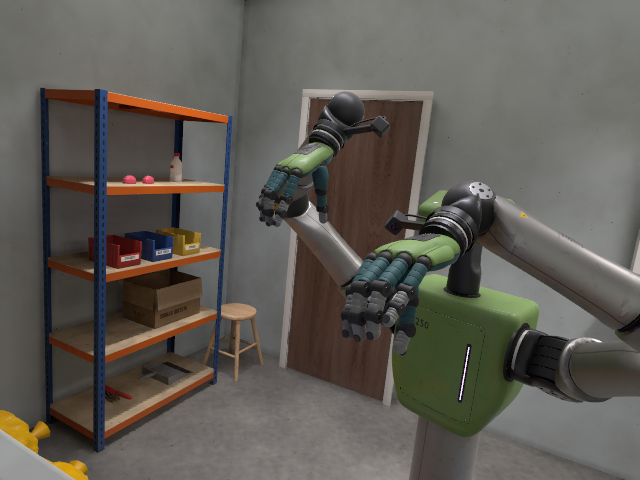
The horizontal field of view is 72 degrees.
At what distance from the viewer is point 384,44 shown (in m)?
2.811

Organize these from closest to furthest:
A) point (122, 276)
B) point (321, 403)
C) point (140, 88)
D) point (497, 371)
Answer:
point (497, 371)
point (122, 276)
point (140, 88)
point (321, 403)

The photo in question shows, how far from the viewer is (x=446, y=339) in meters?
0.939

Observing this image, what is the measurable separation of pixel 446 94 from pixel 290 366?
7.235ft

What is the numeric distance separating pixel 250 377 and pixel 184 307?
785mm

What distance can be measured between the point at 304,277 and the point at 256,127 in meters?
1.209

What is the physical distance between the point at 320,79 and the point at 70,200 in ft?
5.805

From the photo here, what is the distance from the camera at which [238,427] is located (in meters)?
2.570

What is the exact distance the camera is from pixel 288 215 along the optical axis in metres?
1.065

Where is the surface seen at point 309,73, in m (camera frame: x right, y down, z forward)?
(-0.074, -1.177, 3.087)

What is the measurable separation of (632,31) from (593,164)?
0.671m

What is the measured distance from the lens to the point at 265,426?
102.54 inches

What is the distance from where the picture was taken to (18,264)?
7.150 feet

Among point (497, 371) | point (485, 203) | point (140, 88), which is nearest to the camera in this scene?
point (485, 203)

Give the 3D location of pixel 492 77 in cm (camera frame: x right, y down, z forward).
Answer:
(100.1, -94.3, 253.4)

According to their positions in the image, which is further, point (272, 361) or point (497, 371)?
point (272, 361)

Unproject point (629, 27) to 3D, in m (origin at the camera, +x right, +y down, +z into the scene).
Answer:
(1.566, -1.075, 2.210)

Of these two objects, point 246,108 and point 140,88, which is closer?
point 140,88

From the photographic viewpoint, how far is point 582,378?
0.719 m

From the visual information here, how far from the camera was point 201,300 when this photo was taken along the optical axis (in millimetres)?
3424

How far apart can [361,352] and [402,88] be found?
1.779 metres

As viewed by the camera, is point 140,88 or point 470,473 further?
point 140,88

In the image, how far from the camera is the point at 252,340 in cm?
361.3
